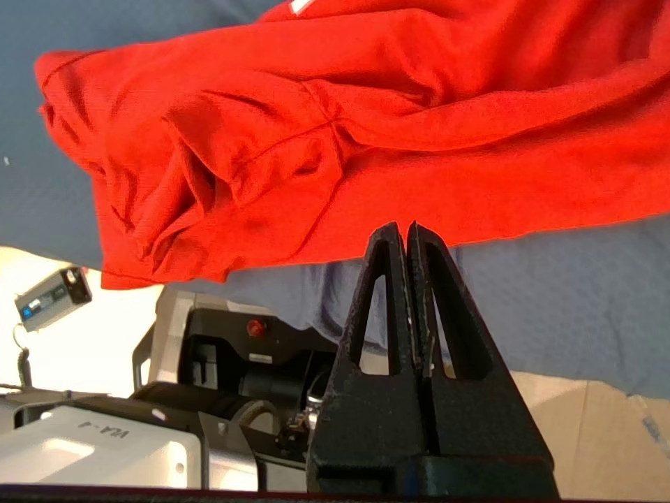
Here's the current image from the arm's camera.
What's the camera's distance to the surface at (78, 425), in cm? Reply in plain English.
From the lens, the surface at (78, 425) is about 48.7 cm away.

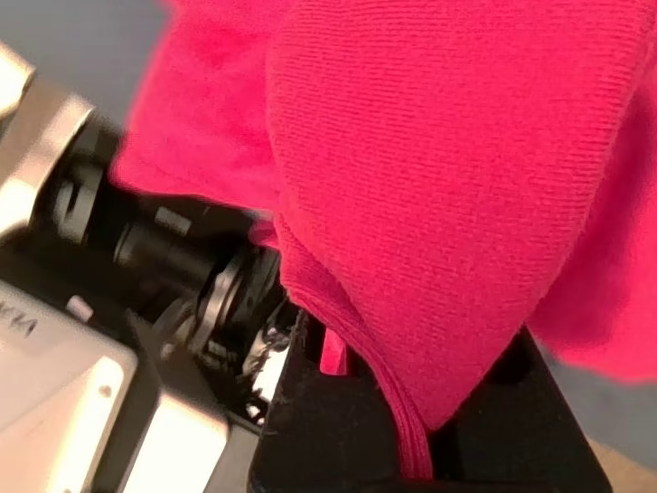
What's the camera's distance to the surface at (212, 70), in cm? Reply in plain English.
From the lens, the surface at (212, 70) is about 22.5 cm away.

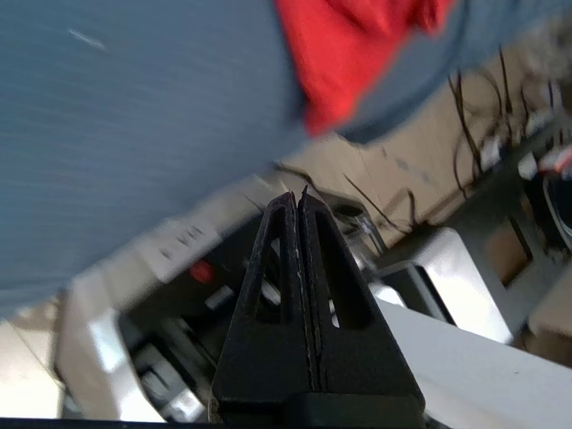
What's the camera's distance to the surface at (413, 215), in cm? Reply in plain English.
From the lens, the surface at (413, 215) is about 116.9 cm away.

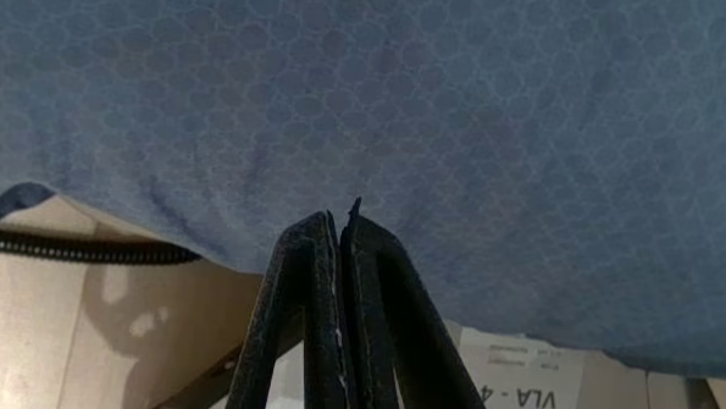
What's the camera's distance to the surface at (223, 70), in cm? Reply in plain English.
From the lens, the surface at (223, 70) is about 18.9 cm away.

